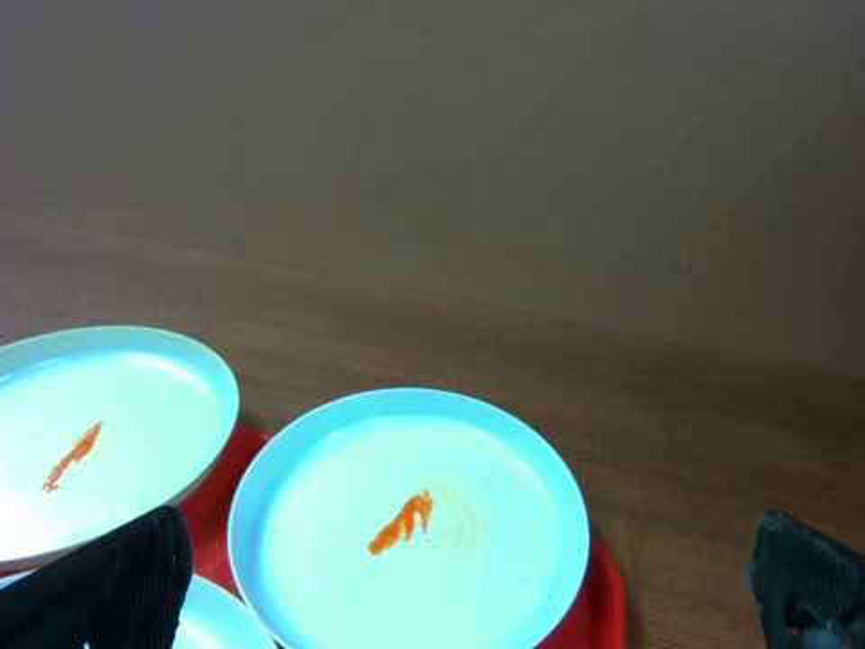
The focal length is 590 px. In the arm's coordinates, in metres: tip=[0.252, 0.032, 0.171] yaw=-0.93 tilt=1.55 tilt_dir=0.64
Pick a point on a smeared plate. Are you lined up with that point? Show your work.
Smeared plate: pixel (217, 622)
Where the gripper would land if lowered vertically: below the image
Offset right in the image ≈ -0.086 m
Offset up in the image ≈ 0.098 m
Image right, in the arm's axes = (cos(yaw), sin(yaw)) = (cos(-0.93), sin(-0.93)) = (0.598, -0.802)
Image up, in the arm's axes = (-sin(yaw), cos(yaw)) = (0.802, 0.598)
Move = offset right × image right + offset up × image up = -0.086 × (0.598, -0.802) + 0.098 × (0.802, 0.598) = (0.027, 0.128) m
Goal = tip + move = (0.252, 0.032) + (0.027, 0.128) = (0.279, 0.160) m
Length of the move = √(0.027² + 0.128²) = 0.131 m
Lined up (within 0.02 m)? 0.131 ≥ 0.02, so no
